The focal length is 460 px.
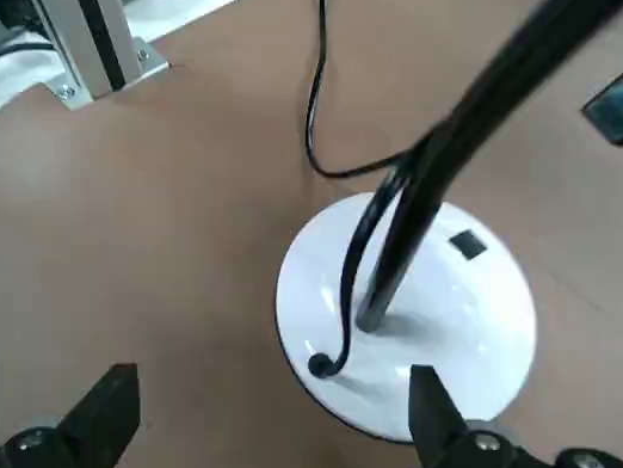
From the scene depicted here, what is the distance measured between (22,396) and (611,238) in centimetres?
34.6

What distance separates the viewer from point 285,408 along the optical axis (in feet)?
0.75

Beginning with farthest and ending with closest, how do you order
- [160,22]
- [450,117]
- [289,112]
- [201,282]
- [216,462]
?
1. [160,22]
2. [289,112]
3. [201,282]
4. [216,462]
5. [450,117]

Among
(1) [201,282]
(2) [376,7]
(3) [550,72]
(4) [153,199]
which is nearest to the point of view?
(3) [550,72]

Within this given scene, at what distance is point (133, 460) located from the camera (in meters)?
0.21

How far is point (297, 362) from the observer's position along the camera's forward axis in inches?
9.29

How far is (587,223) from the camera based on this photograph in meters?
0.30

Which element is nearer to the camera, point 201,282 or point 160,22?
point 201,282

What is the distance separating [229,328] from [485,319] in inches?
5.38

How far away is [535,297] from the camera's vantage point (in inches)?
10.63

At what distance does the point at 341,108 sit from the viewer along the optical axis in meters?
0.33

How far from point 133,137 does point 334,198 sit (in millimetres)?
139

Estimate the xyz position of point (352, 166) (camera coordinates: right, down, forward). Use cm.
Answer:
(2.7, -4.5, 30.6)

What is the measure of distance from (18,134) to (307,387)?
0.805 ft

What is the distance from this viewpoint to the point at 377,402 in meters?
0.23

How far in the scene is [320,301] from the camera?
25.2 cm

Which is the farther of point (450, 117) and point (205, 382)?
point (205, 382)

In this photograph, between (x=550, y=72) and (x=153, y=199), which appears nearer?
(x=550, y=72)

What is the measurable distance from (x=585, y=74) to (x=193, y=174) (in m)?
0.32

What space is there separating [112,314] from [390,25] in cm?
30.9

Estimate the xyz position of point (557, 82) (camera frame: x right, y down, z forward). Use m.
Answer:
(0.194, -0.119, 0.364)

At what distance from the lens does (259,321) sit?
249mm

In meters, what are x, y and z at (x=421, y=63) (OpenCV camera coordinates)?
(0.087, -0.134, 0.361)
